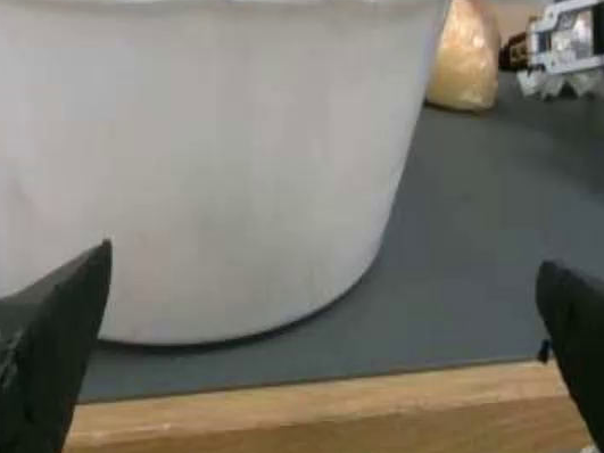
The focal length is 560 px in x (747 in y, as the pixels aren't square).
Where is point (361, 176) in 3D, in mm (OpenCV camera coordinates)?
(21, -13, 199)

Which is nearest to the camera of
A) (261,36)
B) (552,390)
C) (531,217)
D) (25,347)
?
(25,347)

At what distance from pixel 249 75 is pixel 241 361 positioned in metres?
0.077

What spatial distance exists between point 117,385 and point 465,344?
12.9 cm

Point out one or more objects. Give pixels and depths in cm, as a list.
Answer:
- bowl (156,95): 15.3 cm

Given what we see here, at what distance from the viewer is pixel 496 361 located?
0.684 ft

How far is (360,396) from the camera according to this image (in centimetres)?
18.8

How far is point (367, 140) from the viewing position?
0.631 feet

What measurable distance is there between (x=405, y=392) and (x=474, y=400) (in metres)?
0.024

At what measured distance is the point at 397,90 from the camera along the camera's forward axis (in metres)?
0.193

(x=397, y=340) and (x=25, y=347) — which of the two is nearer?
(x=25, y=347)

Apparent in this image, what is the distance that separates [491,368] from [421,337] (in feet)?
0.088

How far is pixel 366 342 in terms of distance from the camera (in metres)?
0.210

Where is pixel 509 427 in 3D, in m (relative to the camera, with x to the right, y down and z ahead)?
(0.074, 0.054, 0.198)

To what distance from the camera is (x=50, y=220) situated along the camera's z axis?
173 mm

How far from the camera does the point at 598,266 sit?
0.869 ft

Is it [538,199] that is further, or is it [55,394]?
[538,199]

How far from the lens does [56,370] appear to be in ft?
0.317
